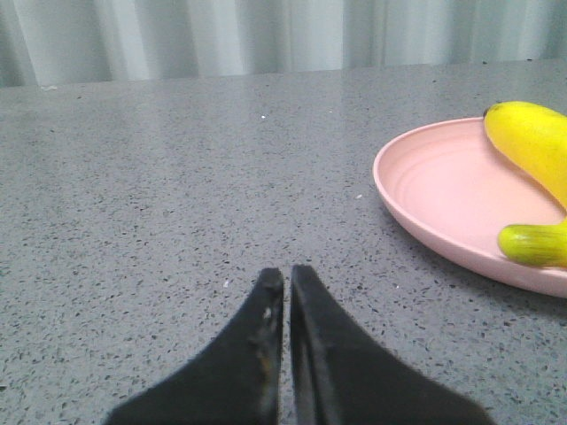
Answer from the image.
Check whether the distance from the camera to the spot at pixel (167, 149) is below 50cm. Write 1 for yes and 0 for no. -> 1
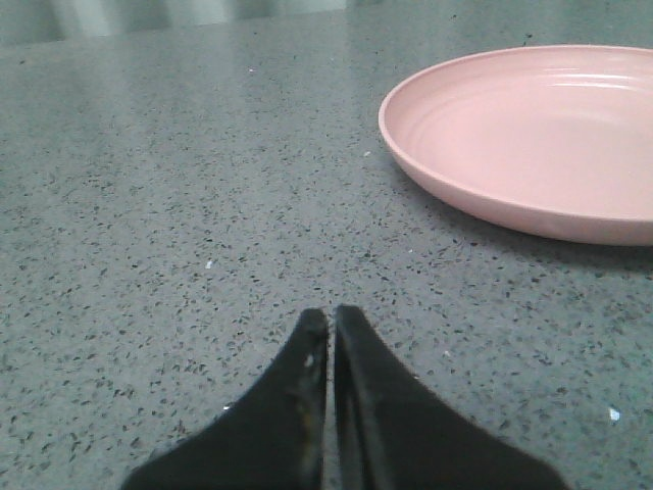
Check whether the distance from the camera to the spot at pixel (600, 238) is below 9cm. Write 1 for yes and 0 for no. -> 0
